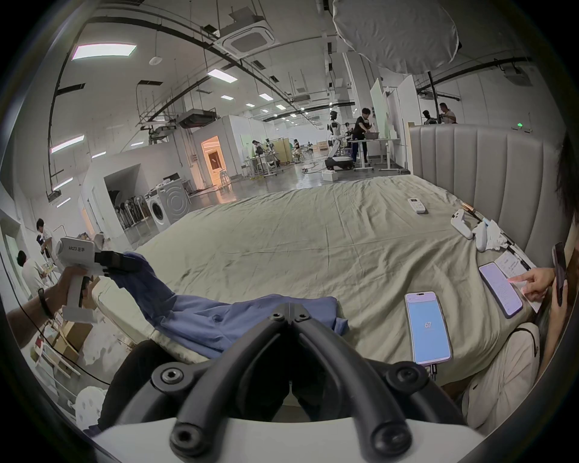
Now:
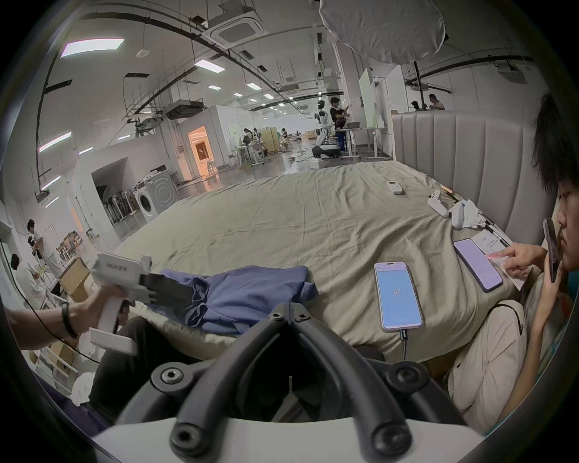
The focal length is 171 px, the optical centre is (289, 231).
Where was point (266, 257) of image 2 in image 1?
[290, 284]
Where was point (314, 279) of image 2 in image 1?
[344, 312]
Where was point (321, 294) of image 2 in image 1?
[352, 329]
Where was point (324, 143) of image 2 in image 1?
[337, 154]
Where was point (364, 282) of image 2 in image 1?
[395, 315]
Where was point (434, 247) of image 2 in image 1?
[460, 274]
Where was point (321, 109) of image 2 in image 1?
[334, 120]
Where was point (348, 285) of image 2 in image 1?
[379, 318]
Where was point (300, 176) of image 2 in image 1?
[317, 191]
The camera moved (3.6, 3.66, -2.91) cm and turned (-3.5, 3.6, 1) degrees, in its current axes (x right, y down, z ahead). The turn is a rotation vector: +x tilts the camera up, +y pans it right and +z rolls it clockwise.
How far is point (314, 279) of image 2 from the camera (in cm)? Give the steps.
Same point in image 1: (344, 312)
Lens distortion: too large to triangulate
Depth by eye: about 33.7 cm
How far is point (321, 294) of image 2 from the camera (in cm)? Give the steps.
Same point in image 1: (352, 329)
Lens distortion: too large to triangulate
Depth by eye: about 30.1 cm
